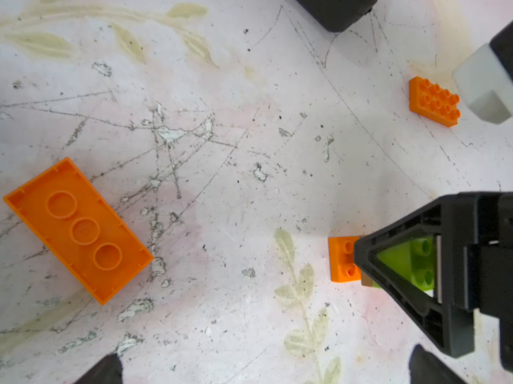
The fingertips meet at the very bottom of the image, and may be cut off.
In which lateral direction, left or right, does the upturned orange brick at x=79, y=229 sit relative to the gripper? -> left
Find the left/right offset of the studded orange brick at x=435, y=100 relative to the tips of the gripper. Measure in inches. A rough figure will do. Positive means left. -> -7
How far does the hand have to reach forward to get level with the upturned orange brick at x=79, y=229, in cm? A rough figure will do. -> 6
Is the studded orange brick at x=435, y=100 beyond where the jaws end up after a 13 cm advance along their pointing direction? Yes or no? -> yes
